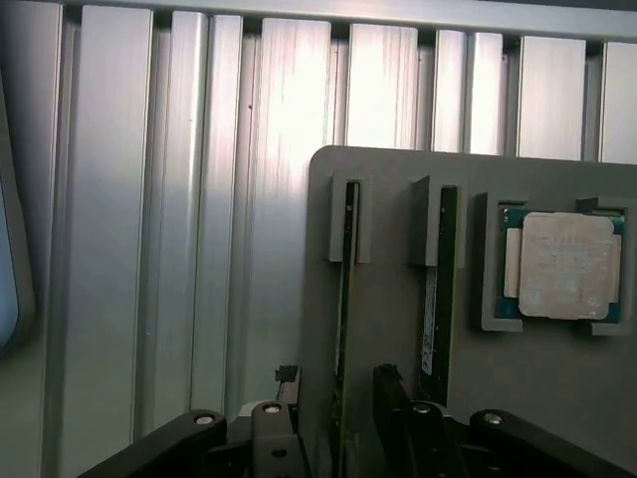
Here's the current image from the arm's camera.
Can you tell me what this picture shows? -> A black gripper reaches over a grey fixture holding two thin circuit boards and a square processor chip, on a ridged metal surface.
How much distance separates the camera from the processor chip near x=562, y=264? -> 15.9 cm
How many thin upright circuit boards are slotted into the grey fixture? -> Two
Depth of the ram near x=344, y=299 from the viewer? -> 15.6 cm
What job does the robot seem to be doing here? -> Handling computer parts
